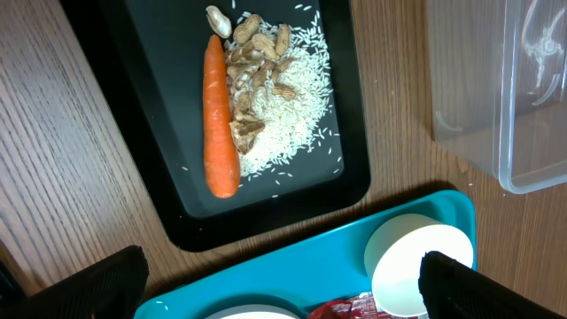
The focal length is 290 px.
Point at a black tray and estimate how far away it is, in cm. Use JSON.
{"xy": [143, 36], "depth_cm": 22.5}
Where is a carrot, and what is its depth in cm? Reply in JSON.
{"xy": [221, 155], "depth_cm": 24.3}
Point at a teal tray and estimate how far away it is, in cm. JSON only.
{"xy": [310, 274], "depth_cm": 34.1}
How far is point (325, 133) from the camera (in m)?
0.283
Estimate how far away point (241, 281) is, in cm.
32.6
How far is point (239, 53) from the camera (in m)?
0.231
